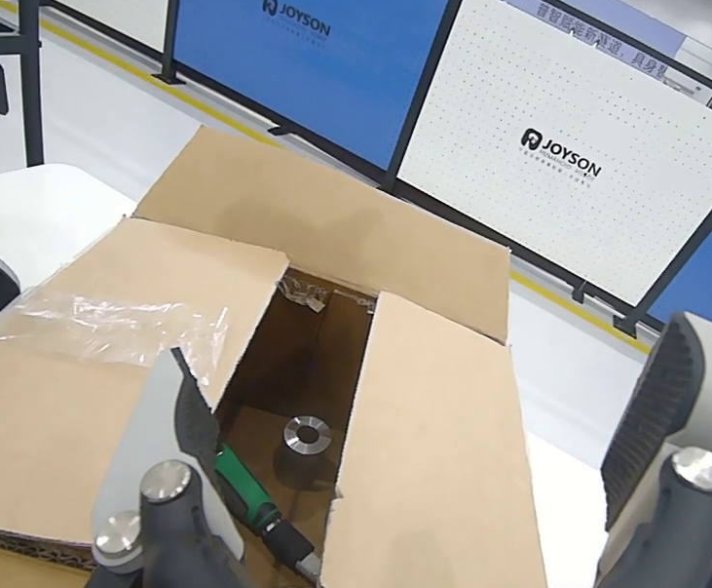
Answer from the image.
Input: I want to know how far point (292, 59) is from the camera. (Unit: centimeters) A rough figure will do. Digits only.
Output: 257
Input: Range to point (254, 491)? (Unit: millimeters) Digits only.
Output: 366
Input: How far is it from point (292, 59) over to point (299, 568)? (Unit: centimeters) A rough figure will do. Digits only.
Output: 266
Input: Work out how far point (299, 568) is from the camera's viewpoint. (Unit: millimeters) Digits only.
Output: 335
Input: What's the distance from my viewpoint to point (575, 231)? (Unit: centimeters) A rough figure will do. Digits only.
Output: 227
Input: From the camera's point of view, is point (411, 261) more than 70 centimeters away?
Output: nope
